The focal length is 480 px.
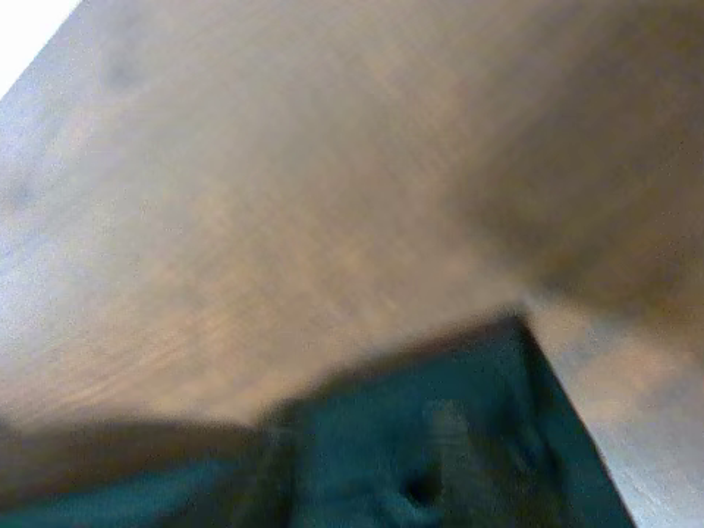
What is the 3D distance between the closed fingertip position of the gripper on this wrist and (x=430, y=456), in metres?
0.081

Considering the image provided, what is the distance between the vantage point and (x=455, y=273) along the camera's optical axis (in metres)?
0.167

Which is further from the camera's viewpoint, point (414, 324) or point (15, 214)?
point (15, 214)

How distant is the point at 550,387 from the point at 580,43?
11.0 centimetres

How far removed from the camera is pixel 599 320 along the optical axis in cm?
14.0

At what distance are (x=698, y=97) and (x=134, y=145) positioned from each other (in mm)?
271

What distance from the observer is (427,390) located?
0.547 feet

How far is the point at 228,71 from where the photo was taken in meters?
0.240

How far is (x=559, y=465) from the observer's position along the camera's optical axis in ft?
0.469

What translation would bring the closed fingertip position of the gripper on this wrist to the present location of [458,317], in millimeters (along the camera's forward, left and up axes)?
(70, -34, 16)

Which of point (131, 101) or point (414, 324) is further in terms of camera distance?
point (131, 101)

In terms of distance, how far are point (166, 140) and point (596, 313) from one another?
0.229 meters

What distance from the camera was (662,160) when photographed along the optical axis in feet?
0.439

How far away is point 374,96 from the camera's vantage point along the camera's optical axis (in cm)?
19.1

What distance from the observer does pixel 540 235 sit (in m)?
0.151

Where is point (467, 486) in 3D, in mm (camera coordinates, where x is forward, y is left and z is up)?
(81, -20, -38)

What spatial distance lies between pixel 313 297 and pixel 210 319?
63 millimetres

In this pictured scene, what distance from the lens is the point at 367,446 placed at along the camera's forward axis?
179 millimetres

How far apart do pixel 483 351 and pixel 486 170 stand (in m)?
0.062

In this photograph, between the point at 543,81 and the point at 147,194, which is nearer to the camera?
the point at 543,81

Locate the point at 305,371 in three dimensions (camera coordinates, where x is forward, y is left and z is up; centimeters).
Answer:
(20.0, 1.9, -4.5)

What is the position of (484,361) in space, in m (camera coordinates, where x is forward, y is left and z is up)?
(0.157, -0.044, -0.033)

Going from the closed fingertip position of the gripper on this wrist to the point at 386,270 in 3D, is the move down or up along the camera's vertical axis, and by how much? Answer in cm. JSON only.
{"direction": "up", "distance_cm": 3.2}

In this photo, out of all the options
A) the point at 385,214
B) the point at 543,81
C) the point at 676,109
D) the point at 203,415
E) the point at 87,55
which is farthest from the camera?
the point at 87,55

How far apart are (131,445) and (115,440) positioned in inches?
0.61

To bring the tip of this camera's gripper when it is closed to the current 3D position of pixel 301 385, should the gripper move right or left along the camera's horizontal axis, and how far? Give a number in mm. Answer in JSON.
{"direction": "left", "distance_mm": 24}

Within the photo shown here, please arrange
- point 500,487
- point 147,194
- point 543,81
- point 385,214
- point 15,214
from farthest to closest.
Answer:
point 15,214, point 147,194, point 385,214, point 543,81, point 500,487
